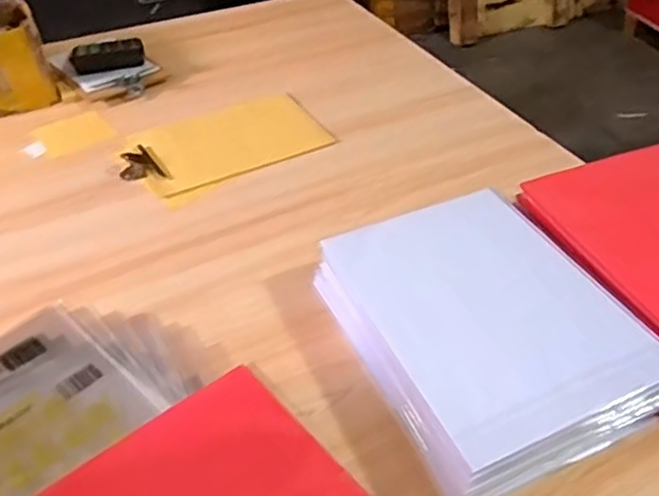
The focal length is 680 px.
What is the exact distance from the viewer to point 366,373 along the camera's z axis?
65.3 cm

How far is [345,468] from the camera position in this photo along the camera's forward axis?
58.4 cm

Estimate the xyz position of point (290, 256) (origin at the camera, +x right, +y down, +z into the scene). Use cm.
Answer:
(-4.3, 0.9, 78.5)

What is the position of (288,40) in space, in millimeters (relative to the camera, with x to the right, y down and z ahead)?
(-74, -393, 1275)

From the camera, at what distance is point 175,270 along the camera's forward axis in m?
0.78

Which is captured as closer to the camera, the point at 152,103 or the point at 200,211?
the point at 200,211

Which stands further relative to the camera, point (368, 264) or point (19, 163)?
point (19, 163)

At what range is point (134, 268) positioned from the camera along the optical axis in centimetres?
77.5

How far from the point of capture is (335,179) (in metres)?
0.88

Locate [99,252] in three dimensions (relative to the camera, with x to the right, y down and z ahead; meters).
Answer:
(-0.265, 0.005, 0.798)

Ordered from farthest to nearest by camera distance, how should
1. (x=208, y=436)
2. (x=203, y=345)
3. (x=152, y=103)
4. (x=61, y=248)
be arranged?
(x=152, y=103) > (x=61, y=248) > (x=203, y=345) > (x=208, y=436)

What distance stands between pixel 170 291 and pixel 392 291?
0.25m

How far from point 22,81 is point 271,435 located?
2.377 ft

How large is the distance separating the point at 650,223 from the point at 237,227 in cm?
47.2

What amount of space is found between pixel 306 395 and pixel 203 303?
0.550 ft

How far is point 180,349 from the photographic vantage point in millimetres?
689

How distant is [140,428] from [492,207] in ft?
1.38

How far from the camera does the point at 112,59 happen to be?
3.599 ft

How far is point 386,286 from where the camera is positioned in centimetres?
67.3

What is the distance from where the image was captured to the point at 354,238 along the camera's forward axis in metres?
0.73

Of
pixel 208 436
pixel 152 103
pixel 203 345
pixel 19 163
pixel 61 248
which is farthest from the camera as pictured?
pixel 152 103

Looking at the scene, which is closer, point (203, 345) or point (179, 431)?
point (179, 431)

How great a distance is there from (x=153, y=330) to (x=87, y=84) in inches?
22.02
